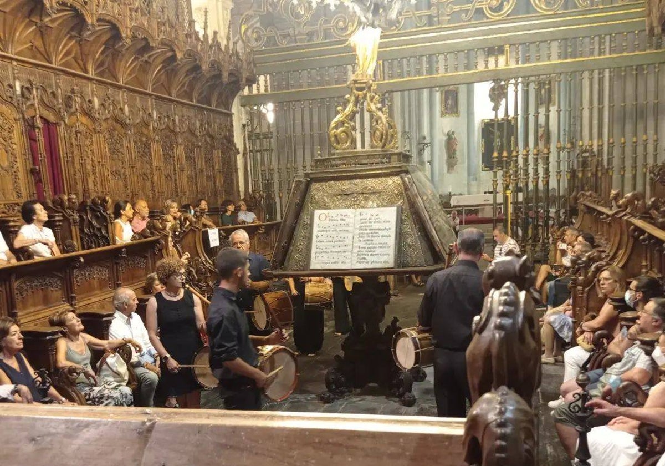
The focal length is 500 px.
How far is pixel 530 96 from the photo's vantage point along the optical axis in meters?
16.5

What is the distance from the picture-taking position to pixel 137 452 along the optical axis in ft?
3.63

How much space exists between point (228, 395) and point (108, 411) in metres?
1.65

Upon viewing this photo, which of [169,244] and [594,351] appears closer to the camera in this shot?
[594,351]

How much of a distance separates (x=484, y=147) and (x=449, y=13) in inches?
245

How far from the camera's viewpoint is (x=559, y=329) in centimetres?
510

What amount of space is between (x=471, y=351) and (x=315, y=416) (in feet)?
1.52

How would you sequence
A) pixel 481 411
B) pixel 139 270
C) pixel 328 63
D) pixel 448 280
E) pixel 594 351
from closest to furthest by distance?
1. pixel 481 411
2. pixel 448 280
3. pixel 594 351
4. pixel 139 270
5. pixel 328 63

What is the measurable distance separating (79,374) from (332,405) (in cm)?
204

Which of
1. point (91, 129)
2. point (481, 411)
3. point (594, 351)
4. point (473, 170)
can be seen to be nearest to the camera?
point (481, 411)

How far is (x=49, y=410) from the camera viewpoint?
1.22 metres

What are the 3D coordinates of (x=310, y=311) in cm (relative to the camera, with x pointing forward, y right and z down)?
(581, -26, 91)

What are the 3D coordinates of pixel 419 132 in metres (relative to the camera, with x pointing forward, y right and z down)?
(17.91, 3.10, -3.58)

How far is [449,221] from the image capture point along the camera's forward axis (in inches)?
185

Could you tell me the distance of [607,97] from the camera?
45.7 ft

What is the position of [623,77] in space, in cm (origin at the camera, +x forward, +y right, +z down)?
(917, 534, -285)

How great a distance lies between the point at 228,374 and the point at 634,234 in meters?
3.58

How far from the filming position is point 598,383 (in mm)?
3137

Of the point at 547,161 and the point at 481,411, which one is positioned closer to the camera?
the point at 481,411

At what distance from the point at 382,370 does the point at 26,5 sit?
6715mm

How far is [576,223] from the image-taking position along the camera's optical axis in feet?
28.4

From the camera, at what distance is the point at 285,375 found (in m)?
3.18

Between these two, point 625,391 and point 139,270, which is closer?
point 625,391
